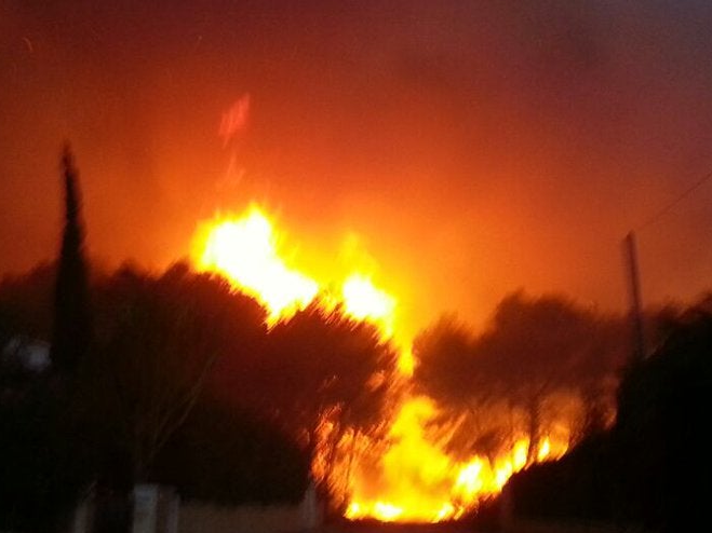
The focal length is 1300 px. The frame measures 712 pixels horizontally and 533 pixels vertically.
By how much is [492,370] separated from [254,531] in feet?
71.8

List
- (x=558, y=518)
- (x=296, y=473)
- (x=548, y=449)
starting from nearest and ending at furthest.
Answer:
(x=558, y=518)
(x=296, y=473)
(x=548, y=449)

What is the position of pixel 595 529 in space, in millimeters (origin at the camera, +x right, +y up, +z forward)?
(6109, -6706, 33223)

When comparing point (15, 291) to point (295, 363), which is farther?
point (295, 363)

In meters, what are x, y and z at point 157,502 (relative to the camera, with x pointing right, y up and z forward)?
(-4.13, -4.91, 27.01)

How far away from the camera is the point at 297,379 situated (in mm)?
54777

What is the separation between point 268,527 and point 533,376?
18.8m

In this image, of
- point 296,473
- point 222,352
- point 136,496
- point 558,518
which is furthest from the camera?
point 296,473

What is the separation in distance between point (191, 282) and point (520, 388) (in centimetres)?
2903

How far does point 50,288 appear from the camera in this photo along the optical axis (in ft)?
136

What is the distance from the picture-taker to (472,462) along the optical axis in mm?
75440

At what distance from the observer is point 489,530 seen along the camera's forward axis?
5777cm

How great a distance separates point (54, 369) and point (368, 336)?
30871 millimetres

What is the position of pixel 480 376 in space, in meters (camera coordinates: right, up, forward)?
(5.86, -5.18, 61.47)

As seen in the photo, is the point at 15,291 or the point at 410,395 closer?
the point at 15,291

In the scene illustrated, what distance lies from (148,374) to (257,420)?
11.9 m

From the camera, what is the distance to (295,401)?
5594 cm

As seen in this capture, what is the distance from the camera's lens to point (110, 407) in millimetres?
27846

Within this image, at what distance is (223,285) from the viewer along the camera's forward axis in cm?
3631

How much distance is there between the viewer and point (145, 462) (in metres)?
28.1

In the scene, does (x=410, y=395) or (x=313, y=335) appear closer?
(x=313, y=335)

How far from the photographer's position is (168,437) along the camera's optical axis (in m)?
29.2

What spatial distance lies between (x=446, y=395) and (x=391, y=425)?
723 centimetres
